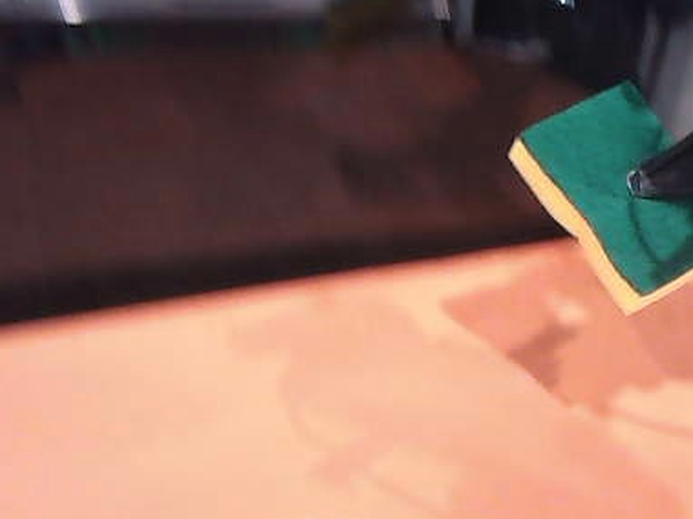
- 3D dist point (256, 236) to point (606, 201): 28.4 centimetres
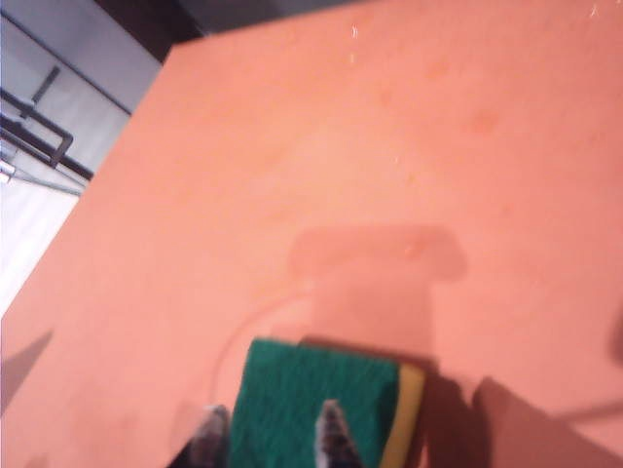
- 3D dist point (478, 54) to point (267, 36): 20.9 centimetres
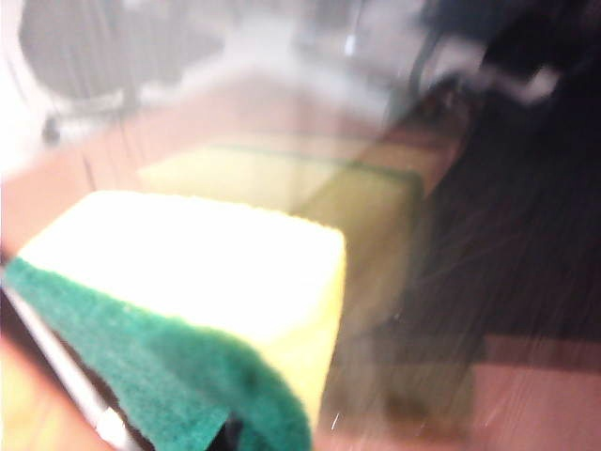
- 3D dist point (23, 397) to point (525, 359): 39.0 centimetres
